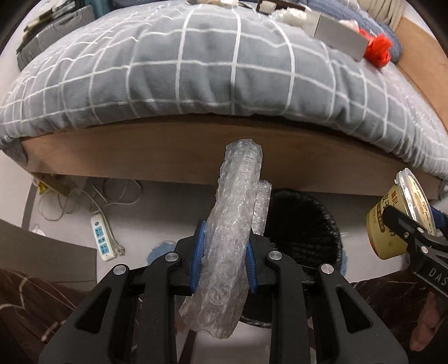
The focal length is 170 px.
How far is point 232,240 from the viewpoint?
9.0cm

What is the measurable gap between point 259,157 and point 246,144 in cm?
1.5

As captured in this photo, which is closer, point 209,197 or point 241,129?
point 241,129

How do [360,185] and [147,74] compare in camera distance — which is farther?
[360,185]

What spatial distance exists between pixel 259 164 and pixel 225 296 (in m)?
0.098

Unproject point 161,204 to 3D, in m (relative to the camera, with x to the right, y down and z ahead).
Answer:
(-0.214, 0.069, 0.572)

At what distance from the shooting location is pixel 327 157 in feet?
0.739

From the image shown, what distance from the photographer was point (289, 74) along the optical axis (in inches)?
4.49

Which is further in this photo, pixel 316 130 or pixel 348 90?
pixel 316 130

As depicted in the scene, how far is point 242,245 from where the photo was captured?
0.090 m

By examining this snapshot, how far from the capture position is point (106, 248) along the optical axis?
464mm

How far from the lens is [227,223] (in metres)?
0.096

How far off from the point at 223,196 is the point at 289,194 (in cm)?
26.0

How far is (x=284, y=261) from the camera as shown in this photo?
72mm

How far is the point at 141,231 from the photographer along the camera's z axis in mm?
527

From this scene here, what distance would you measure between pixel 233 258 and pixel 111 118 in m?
0.177

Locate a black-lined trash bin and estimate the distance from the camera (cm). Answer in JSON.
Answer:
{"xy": [302, 224], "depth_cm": 37.8}

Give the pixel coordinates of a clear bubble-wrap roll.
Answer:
[235, 238]

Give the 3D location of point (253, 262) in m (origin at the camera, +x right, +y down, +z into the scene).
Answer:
(0.015, 0.038, 0.077)
